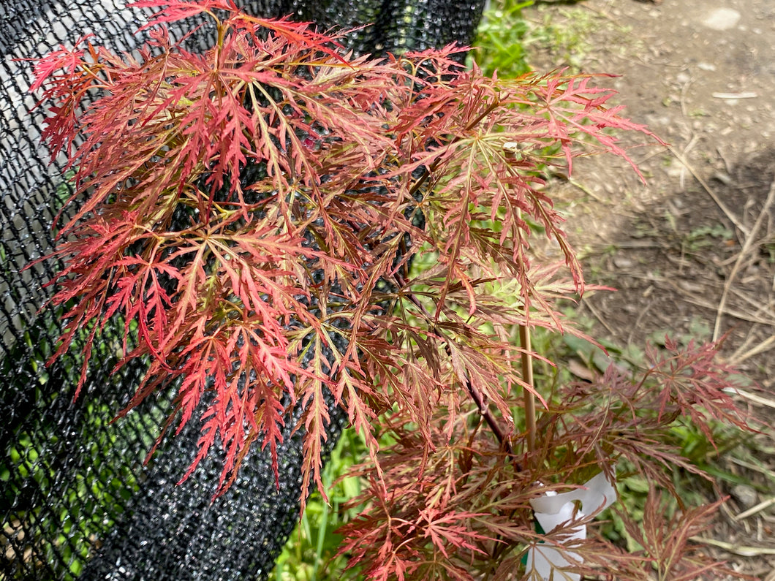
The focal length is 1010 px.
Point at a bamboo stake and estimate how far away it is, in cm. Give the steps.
Pixel: (528, 382)
Edges: (524, 324), (531, 450)
Size in the image = √((531 - 524)² + (450 - 324)²) = 126 px
Real size ≈ 9.5 cm
Depth = focal length × real size / size in the image = 1010 × 9.5 / 126 = 76.2 cm
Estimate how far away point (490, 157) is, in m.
0.619
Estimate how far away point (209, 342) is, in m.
0.607
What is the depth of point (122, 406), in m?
0.931
